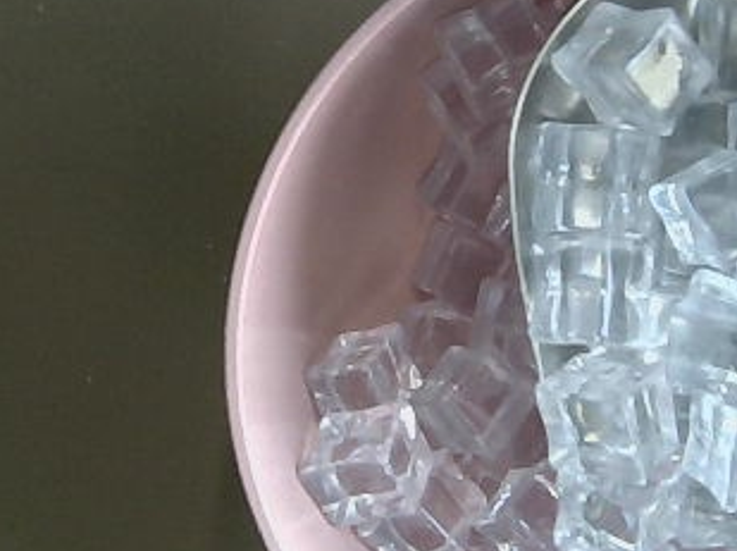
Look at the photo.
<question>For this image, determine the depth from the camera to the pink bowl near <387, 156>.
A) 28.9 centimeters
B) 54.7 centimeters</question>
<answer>A</answer>
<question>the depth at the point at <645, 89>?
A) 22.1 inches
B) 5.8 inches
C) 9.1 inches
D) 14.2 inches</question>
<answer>C</answer>
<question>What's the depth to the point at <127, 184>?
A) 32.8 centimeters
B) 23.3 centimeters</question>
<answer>A</answer>
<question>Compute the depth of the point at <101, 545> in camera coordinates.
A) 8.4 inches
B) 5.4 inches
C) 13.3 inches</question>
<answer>C</answer>
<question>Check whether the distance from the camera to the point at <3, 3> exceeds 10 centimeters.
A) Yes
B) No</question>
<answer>A</answer>
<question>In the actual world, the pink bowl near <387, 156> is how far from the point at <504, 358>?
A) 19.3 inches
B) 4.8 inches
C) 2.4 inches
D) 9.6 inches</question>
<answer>C</answer>
